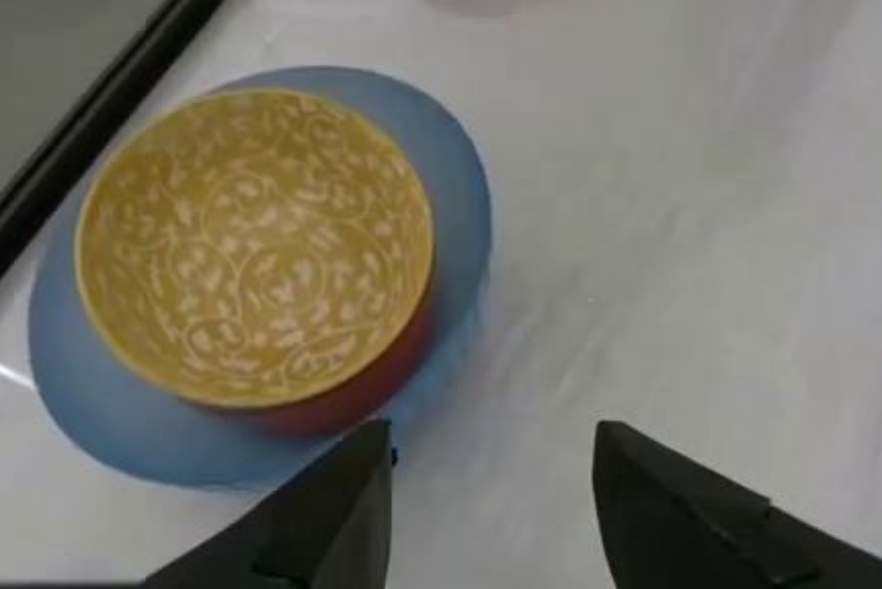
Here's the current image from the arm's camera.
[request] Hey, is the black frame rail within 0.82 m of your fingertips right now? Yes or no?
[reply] Yes.
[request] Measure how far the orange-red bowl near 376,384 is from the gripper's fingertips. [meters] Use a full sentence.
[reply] From the end effector fingertips to the orange-red bowl near 376,384 it is 0.102 m.
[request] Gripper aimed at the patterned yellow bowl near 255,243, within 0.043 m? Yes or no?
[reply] No.
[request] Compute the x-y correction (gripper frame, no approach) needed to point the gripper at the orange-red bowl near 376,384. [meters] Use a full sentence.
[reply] To line the gripper up with the orange-red bowl near 376,384 in its own frame, it should move 0.032 m left and 0.027 m down.
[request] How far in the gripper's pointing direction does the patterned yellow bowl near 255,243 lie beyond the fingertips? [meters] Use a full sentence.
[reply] The axial distance from the jaws to the patterned yellow bowl near 255,243 is 0.137 m.
